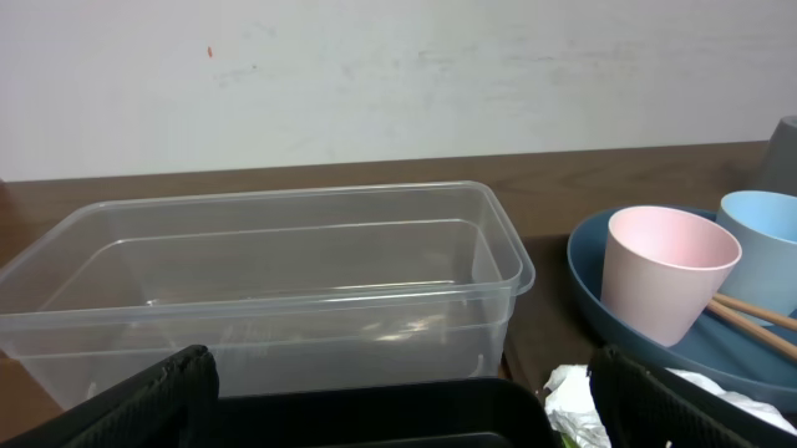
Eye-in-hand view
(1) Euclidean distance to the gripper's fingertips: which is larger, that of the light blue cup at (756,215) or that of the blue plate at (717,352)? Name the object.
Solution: light blue cup
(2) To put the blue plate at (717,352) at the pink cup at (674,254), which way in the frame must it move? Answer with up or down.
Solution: up
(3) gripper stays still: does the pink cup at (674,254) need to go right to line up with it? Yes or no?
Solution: No.
